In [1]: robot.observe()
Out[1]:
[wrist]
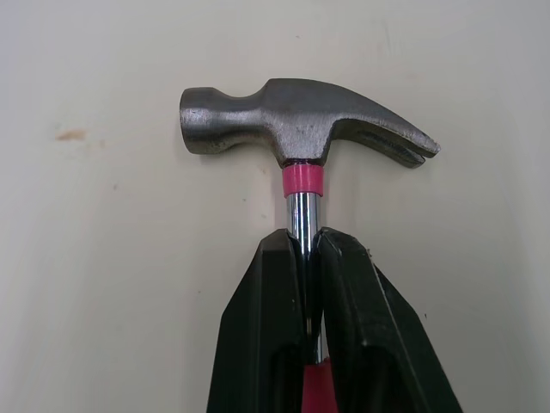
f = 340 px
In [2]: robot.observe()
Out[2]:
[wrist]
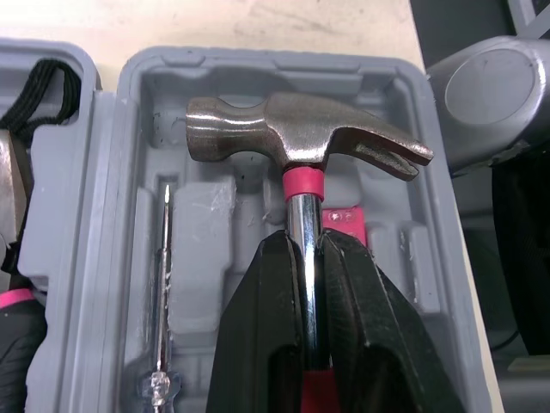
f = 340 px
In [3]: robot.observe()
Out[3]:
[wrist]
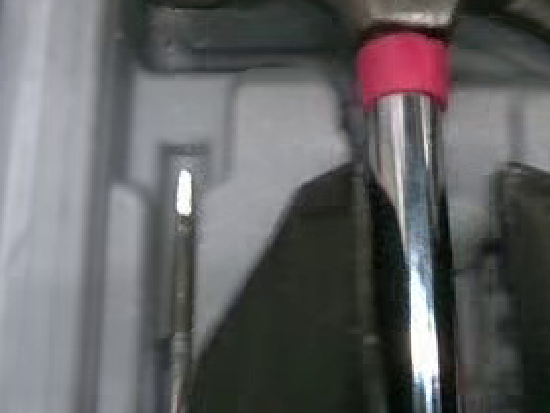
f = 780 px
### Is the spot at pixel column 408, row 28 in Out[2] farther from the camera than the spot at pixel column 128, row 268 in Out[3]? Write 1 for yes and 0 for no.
1

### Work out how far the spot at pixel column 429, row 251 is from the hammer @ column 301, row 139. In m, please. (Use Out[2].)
0.062 m

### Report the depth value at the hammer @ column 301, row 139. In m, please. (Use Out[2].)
0.101 m

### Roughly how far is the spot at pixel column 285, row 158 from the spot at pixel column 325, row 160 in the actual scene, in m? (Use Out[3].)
0.005 m

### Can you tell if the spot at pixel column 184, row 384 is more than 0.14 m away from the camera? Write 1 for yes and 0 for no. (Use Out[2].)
0

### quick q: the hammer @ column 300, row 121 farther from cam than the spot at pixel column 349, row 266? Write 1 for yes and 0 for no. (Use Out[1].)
1

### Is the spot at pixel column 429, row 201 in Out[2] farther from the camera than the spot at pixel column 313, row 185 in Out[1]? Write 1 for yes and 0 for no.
1

